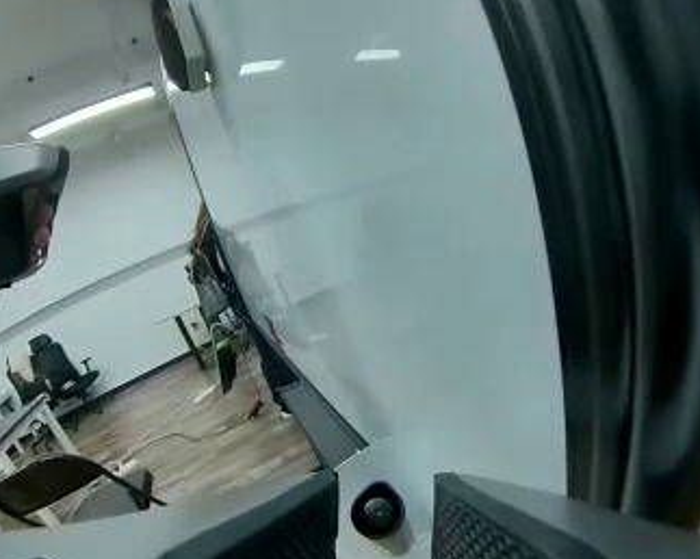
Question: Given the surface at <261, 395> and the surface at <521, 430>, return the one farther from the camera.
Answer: The surface at <261, 395>, by depth.

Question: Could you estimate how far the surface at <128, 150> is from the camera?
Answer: Its depth is about 3.95 metres.

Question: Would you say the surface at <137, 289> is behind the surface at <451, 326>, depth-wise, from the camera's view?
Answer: Yes

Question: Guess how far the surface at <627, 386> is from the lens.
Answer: About 0.06 metres from the camera.

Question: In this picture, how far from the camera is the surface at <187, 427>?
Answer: It's about 2.46 metres away.

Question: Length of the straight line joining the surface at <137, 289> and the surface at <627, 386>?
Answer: 4.98 metres or so.

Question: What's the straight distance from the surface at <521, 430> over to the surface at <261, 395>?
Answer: ~2.71 metres

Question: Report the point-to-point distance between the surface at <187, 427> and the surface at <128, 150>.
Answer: Roughly 3.70 metres.

